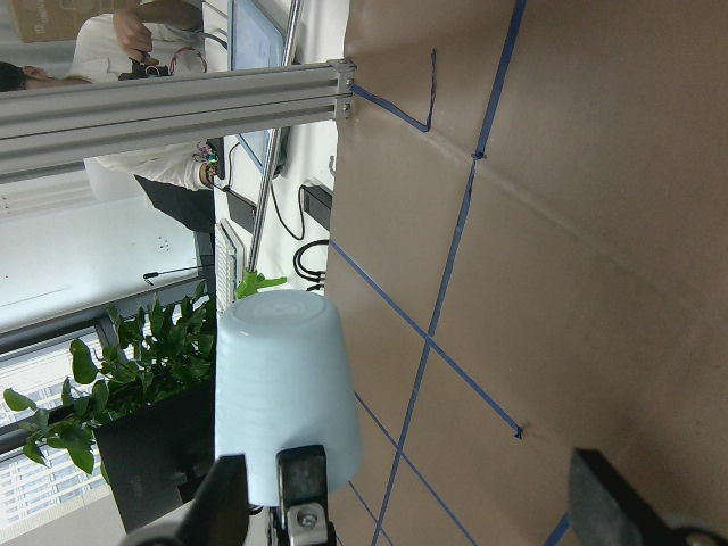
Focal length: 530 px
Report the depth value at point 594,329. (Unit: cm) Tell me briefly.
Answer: The depth is 45.4cm.
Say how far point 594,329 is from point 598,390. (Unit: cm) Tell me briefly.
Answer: 5.9cm
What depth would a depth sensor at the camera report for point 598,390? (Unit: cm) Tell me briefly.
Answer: It's 46.8cm away.
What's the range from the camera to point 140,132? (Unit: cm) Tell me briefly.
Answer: The depth is 51.5cm.
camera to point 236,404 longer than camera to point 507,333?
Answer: no
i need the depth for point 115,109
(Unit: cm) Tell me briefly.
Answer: Roughly 49.3cm.
